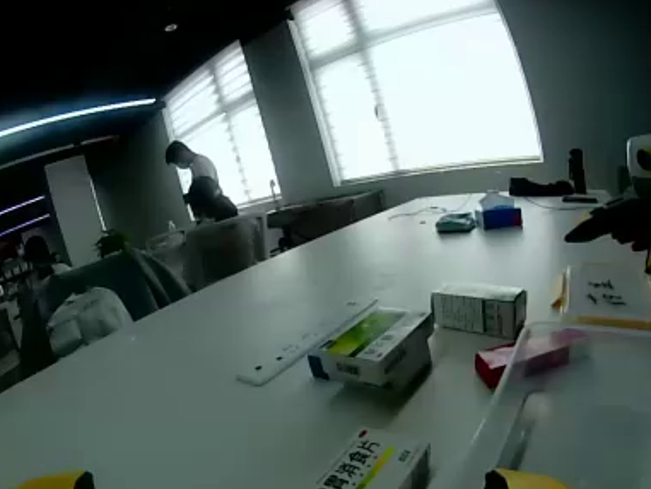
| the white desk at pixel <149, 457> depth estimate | 0.311 meters |
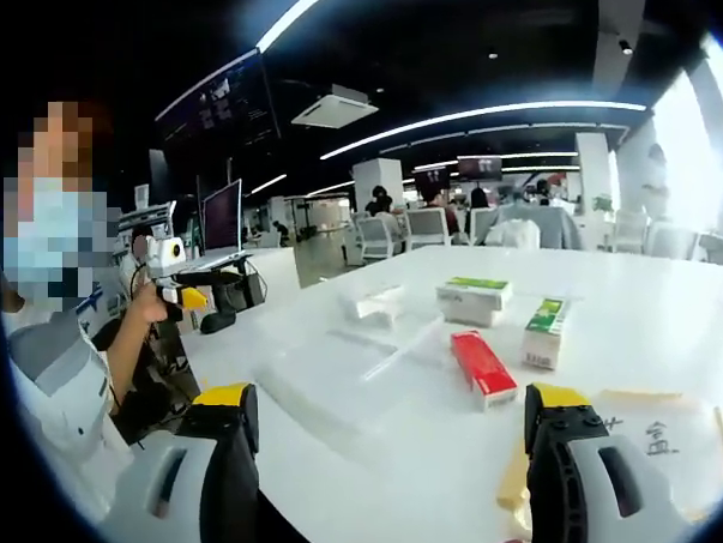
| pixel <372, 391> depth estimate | 0.283 meters |
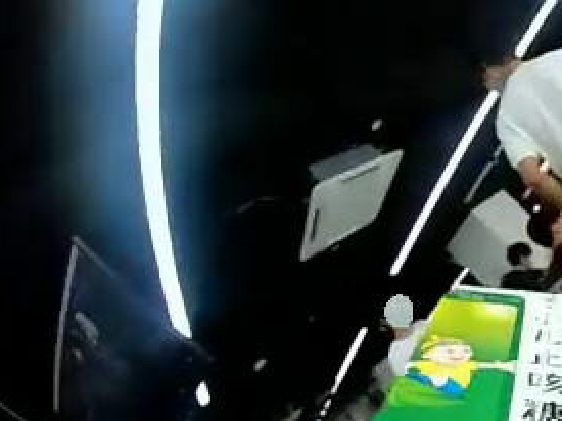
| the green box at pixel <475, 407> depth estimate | 0.093 meters |
